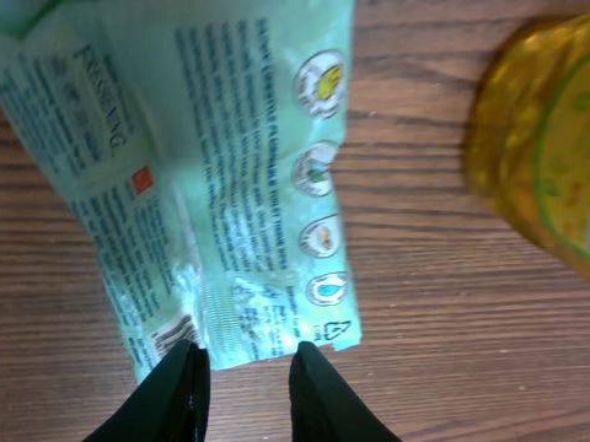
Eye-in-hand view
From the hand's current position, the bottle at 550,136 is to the right.
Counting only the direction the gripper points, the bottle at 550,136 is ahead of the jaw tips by 0.9 in.
